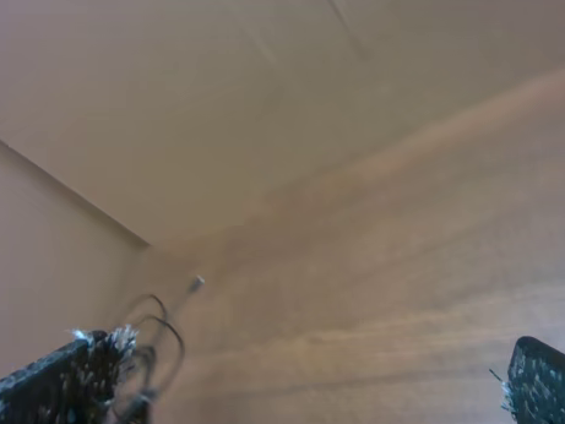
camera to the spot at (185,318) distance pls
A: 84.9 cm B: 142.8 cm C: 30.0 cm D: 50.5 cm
A

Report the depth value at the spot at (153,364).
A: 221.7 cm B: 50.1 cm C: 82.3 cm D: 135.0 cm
C

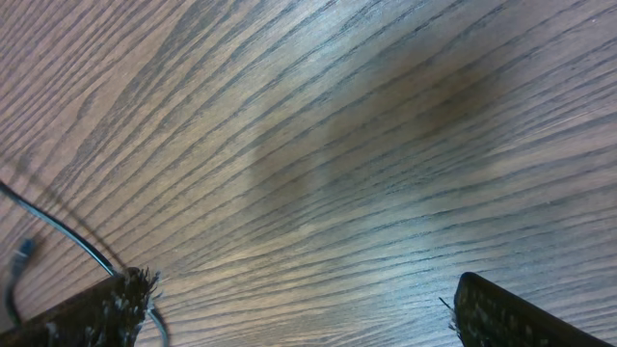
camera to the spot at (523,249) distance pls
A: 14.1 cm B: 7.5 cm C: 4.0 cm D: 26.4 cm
A

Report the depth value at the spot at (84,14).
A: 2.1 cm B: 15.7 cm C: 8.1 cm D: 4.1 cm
B

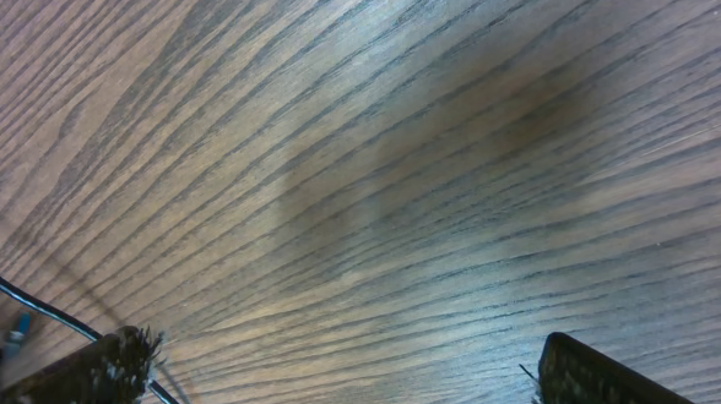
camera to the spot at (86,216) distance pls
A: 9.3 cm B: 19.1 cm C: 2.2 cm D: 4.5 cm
B

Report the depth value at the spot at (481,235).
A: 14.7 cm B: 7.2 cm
A

